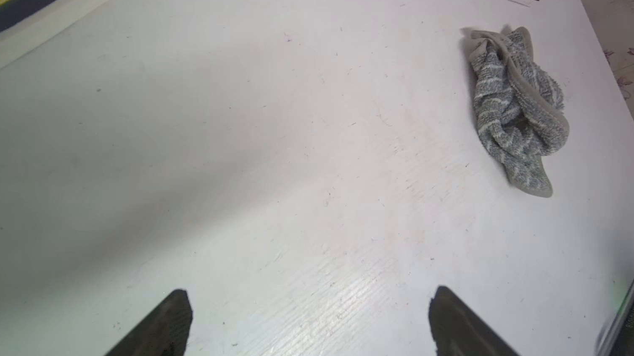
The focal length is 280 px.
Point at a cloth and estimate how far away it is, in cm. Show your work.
Location: (518, 112)
Edges: (510, 30), (530, 194)
Span in the image = sqrt((530 - 510)**2 + (194 - 30)**2) = 165 px
Real span ~ 18.0 cm
Depth = focal length * real span / span in the image = 280 * 18.0 / 165 = 30.5 cm
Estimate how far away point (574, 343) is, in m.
0.295
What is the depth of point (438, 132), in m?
0.268
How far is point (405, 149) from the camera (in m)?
0.248
